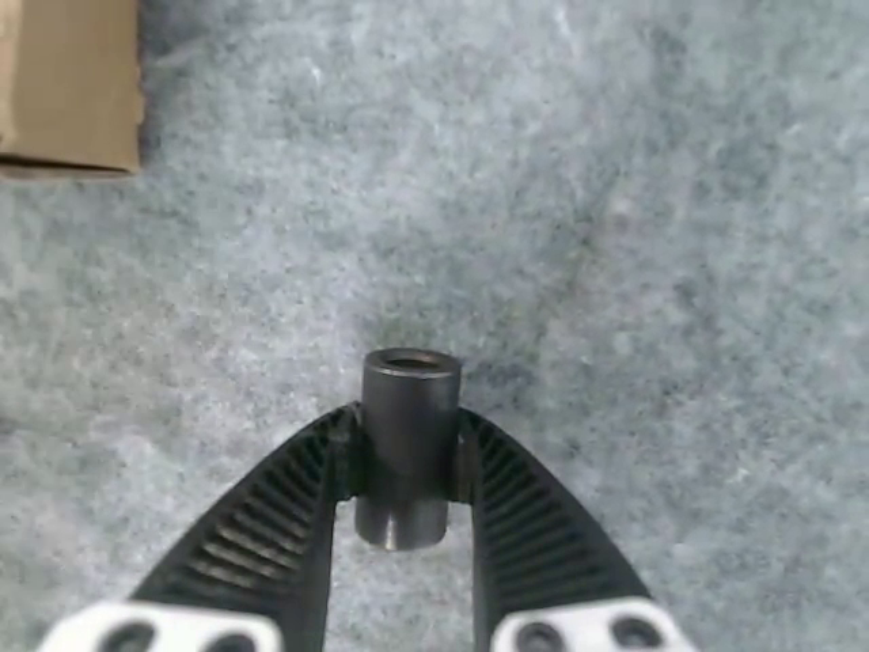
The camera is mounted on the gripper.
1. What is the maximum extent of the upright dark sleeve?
about 3.9 cm
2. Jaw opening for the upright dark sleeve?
about 1.6 cm
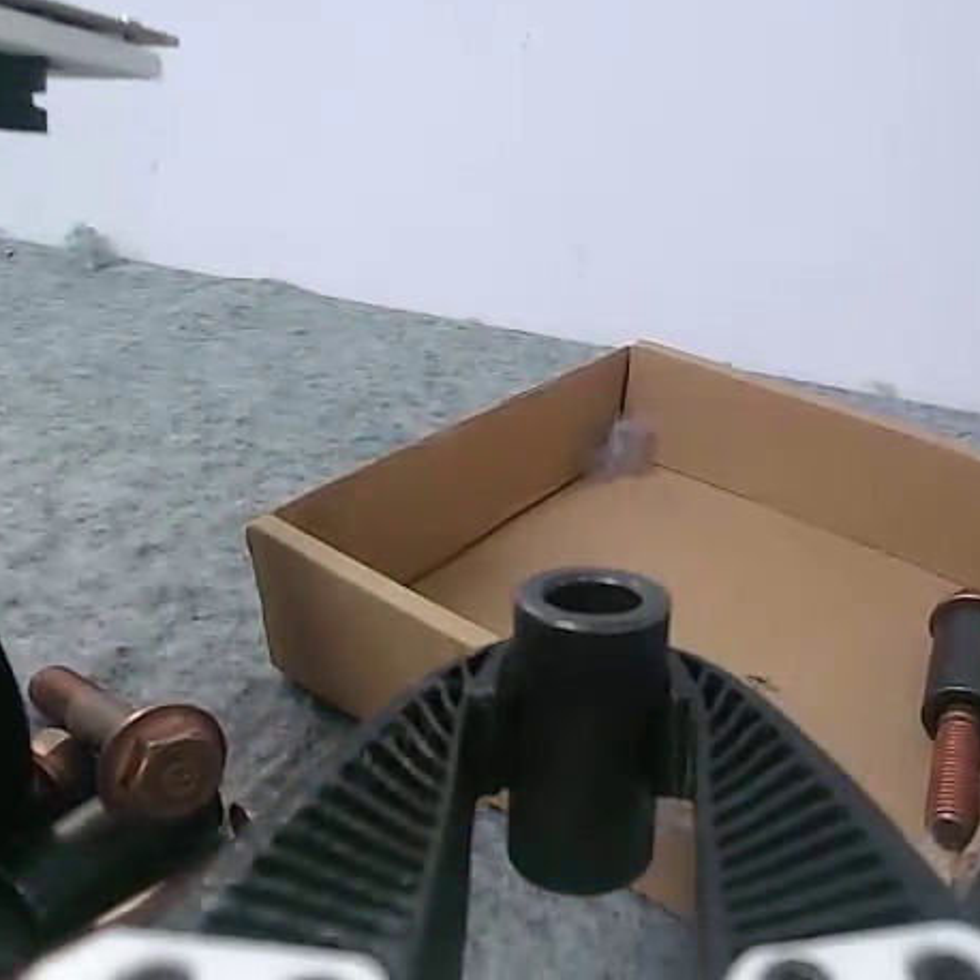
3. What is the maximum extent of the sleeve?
about 3.9 cm
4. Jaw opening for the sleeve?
about 1.9 cm
